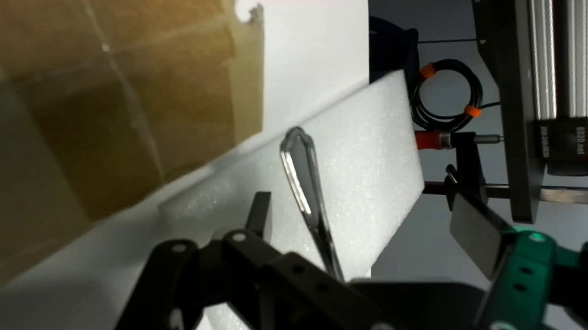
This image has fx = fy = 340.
- Depth to pixel [446, 250], please. In centimeters, please.
- 123.7 cm
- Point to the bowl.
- not in view
